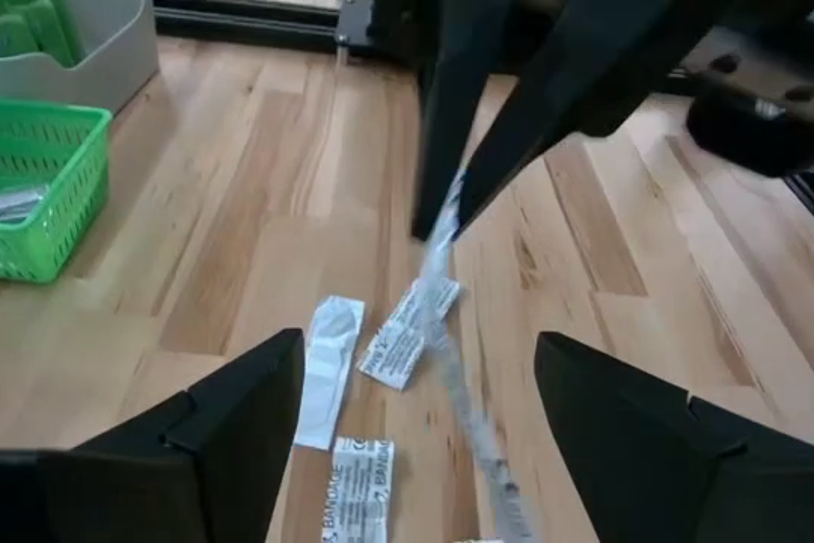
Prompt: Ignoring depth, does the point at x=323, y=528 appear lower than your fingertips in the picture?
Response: Yes.

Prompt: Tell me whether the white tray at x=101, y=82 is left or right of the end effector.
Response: Left.

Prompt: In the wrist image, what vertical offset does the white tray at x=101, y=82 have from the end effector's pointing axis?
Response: 6.8 centimeters up.

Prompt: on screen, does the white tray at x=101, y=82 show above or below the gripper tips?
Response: Above.

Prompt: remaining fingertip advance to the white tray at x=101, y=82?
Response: 30.3 centimeters.

